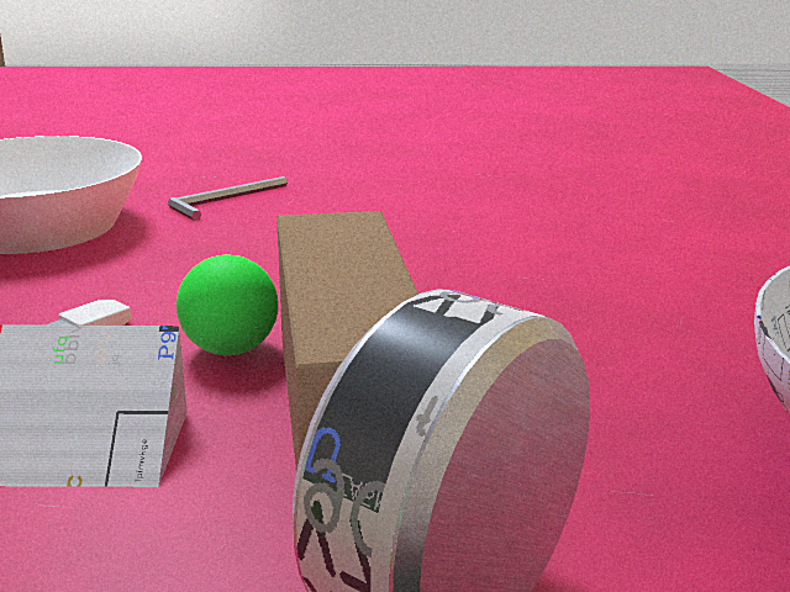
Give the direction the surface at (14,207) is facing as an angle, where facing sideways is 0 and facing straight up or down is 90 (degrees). 21°
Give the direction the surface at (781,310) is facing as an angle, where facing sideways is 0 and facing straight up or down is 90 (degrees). 23°
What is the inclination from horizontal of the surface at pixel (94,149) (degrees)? 68°
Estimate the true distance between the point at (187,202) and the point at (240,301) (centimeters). 21.0cm
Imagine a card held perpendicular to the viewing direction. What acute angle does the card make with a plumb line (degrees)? 23°
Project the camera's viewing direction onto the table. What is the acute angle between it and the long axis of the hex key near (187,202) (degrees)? 51°
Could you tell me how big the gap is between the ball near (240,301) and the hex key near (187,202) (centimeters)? 14.7cm
